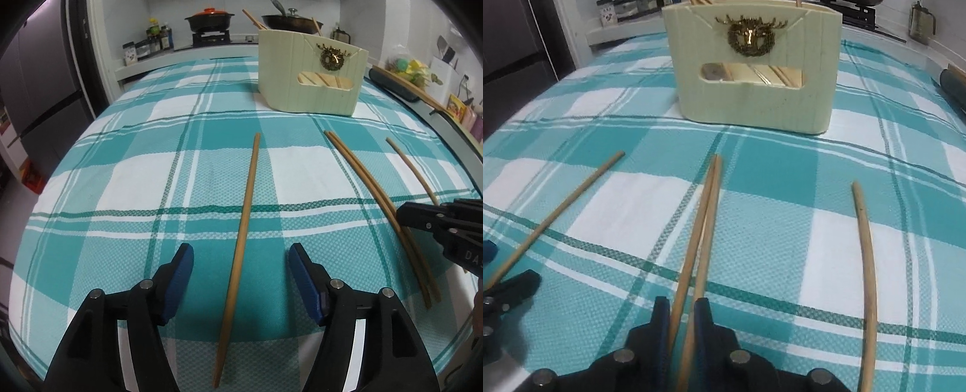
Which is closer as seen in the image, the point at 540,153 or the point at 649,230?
the point at 649,230

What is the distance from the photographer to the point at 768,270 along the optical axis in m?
0.151

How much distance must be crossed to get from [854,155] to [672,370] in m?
0.228

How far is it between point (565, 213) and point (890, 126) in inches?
14.13

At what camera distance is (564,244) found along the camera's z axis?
0.166 m

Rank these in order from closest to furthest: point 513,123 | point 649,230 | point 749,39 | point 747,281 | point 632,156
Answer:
point 747,281
point 649,230
point 749,39
point 632,156
point 513,123

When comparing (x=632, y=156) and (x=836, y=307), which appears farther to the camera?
(x=632, y=156)

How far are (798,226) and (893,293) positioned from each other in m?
0.081

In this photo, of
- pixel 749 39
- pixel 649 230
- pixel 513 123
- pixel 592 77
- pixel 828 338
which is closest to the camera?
pixel 828 338

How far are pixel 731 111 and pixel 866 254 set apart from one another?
176 millimetres

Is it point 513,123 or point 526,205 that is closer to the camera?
point 526,205

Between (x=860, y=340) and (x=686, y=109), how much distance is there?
252 millimetres

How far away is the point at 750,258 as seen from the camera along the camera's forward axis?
15.6 centimetres

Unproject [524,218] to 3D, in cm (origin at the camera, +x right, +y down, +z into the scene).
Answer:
(-17.4, 1.5, 18.5)

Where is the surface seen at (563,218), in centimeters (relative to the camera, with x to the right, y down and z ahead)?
(-12.8, 1.5, 18.3)

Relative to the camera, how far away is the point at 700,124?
26.6 cm

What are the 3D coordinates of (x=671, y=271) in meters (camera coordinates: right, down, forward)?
(-0.031, 0.045, 0.150)

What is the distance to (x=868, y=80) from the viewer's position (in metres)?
0.380

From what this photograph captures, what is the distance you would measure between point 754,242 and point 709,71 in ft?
0.542

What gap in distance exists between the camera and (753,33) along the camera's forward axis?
0.189 m

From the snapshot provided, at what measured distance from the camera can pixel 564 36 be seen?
2.069 feet

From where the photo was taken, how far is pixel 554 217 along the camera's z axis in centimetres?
18.3

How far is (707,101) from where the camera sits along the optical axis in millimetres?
249
